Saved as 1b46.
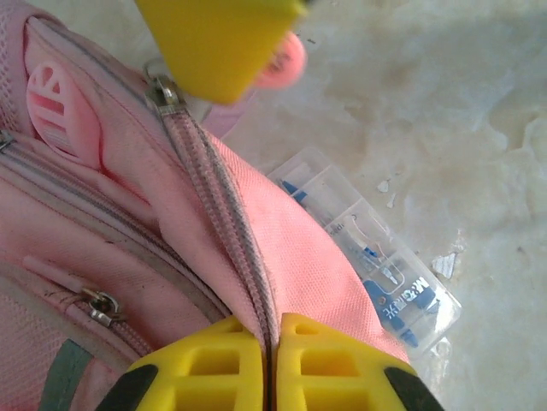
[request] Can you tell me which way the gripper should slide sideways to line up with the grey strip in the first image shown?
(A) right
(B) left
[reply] (B)
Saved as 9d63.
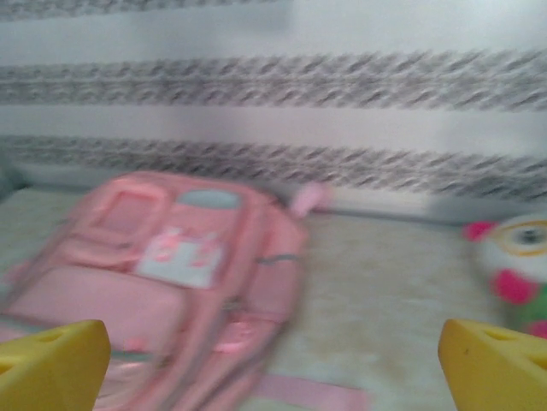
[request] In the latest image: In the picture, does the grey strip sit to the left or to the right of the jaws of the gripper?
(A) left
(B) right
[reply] (B)
